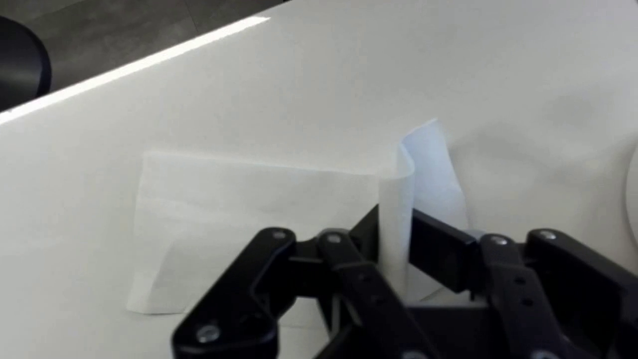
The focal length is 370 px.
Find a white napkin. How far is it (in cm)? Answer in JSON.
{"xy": [209, 198], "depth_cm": 19.4}
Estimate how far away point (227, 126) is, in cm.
19.6
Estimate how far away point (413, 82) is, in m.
0.195
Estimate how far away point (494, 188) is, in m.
0.192
